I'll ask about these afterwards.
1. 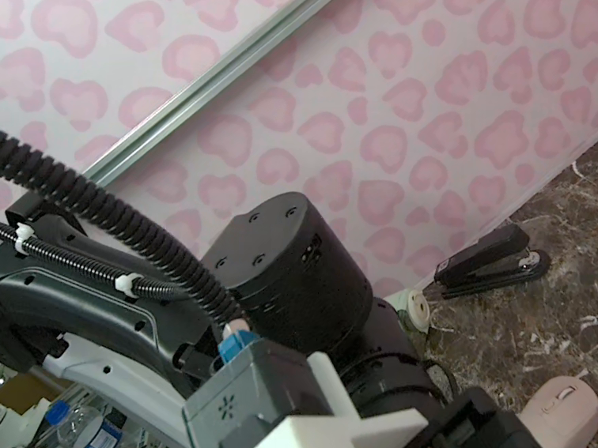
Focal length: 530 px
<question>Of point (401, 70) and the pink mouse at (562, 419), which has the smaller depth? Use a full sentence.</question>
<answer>Point (401, 70) and the pink mouse at (562, 419) differ in depth, and the closer of them is the pink mouse at (562, 419).</answer>
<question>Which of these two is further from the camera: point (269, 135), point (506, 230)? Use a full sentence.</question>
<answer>Ranking point (269, 135) and point (506, 230) by depth, the farther comes out as point (269, 135).</answer>
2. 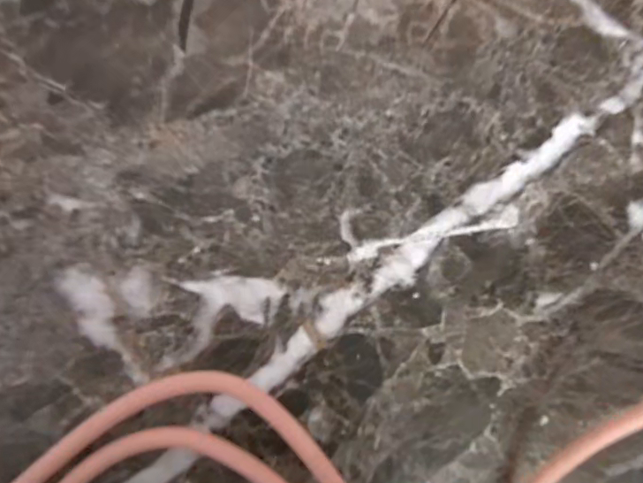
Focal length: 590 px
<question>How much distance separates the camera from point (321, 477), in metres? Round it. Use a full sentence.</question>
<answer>From the lens, point (321, 477) is about 0.11 m away.</answer>
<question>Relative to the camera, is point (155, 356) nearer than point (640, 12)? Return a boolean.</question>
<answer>true</answer>
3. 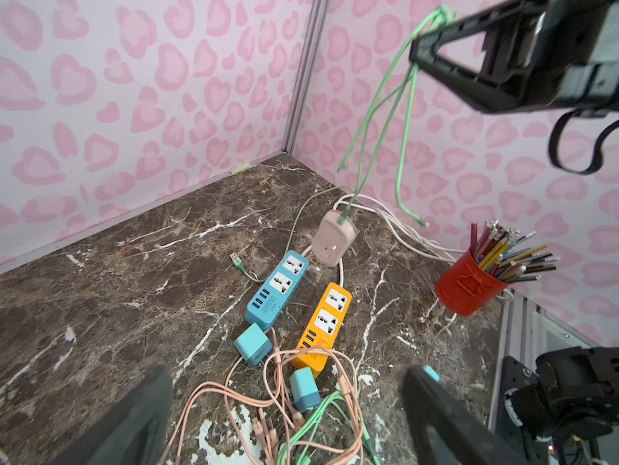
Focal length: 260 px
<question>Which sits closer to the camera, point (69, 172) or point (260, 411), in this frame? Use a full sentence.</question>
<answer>Comparing how far point (69, 172) and point (260, 411) are from the camera, the nearer is point (260, 411).</answer>
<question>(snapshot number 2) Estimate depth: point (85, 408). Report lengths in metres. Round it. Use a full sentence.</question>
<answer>The z-distance from the camera to point (85, 408) is 0.12 m.</answer>
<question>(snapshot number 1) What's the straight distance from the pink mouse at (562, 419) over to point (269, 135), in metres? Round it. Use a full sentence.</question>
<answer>As the crow flies, the pink mouse at (562, 419) to point (269, 135) is 0.49 m.</answer>
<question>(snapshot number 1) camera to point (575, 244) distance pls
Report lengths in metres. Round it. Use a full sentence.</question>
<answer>From where the picture was taken, point (575, 244) is about 0.60 m away.</answer>
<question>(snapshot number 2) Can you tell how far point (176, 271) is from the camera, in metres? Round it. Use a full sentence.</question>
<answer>The range from the camera to point (176, 271) is 0.13 m.</answer>
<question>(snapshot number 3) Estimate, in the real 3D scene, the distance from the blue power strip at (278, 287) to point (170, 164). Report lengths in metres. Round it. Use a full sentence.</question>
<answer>Going straight from the blue power strip at (278, 287) to point (170, 164) covers 0.36 m.</answer>
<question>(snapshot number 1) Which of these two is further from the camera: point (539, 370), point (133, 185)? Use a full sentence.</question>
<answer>Measured from the camera, the farther of point (539, 370) and point (133, 185) is point (133, 185).</answer>
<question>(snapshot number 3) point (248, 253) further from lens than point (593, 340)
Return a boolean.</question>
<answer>false</answer>
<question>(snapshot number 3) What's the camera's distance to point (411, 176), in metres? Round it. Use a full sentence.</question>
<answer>From where the picture was taken, point (411, 176) is about 0.74 m away.</answer>
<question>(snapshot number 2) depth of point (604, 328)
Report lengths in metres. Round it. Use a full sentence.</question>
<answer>Looking through the camera, point (604, 328) is about 0.13 m away.</answer>
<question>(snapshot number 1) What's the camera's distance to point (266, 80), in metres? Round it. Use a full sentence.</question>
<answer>The depth of point (266, 80) is 0.72 m.</answer>
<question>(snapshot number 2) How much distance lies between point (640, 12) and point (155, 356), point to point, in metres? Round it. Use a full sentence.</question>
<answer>The real-world distance between point (640, 12) and point (155, 356) is approximately 0.14 m.</answer>
